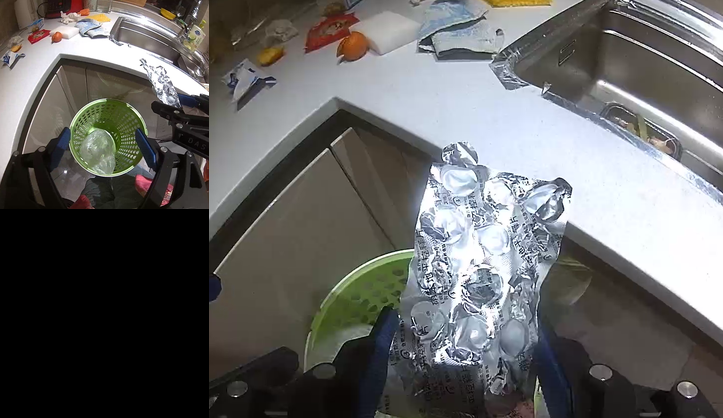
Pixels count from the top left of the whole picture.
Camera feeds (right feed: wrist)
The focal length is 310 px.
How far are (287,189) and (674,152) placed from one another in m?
0.59

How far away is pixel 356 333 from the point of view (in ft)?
1.24

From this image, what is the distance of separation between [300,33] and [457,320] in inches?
21.85

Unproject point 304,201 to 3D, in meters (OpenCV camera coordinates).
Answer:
(-0.188, -0.011, 0.322)

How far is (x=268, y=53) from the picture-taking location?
36.5cm

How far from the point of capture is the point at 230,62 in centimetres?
44.4

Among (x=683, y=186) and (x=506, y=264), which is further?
(x=683, y=186)

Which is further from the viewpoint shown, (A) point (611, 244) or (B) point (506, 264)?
(A) point (611, 244)

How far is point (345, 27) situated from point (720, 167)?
2.214 feet

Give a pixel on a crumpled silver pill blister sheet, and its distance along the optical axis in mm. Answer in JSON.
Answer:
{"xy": [481, 277], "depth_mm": 115}

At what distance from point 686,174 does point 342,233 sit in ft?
1.34

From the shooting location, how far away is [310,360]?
284 millimetres

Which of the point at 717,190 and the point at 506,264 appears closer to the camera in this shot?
the point at 506,264

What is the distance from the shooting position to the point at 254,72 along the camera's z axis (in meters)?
0.32

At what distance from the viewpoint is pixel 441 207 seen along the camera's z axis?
0.14 metres

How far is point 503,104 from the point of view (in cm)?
23.9

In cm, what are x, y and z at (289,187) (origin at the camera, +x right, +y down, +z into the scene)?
(-19.1, -2.7, 29.3)

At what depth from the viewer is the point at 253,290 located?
11.83 inches
